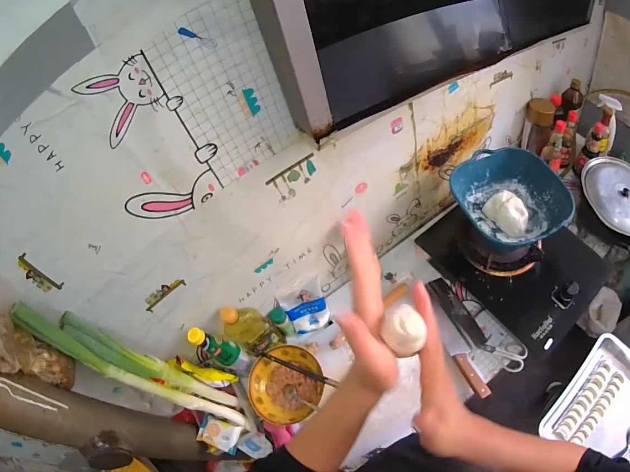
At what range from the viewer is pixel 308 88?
1.349ft

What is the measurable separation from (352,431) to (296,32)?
0.428 m

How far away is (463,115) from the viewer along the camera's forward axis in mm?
720

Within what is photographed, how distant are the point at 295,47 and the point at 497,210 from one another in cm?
56.7

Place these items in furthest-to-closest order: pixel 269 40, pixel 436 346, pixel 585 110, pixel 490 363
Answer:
pixel 585 110 > pixel 490 363 > pixel 269 40 > pixel 436 346

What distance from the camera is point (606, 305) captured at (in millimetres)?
1044

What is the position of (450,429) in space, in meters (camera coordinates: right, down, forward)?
(0.107, 0.157, 0.230)

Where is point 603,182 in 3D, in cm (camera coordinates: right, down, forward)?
(81.7, -18.2, 71.9)

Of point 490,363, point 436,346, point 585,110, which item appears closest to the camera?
point 436,346

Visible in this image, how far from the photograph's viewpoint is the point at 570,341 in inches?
46.80

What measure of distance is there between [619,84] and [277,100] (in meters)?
1.244

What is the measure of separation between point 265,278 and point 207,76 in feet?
1.456

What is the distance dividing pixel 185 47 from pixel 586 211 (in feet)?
3.345

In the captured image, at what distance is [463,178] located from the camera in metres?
0.748

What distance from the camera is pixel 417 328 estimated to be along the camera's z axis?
24.7 cm

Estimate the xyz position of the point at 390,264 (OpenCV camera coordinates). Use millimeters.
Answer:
(204, 77, 914)

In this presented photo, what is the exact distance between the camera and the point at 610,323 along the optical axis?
1.006 m

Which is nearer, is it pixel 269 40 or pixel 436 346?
pixel 436 346

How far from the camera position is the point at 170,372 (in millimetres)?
606

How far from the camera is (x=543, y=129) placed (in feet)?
2.852

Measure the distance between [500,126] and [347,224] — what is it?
2.632ft

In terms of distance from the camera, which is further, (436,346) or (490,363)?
(490,363)
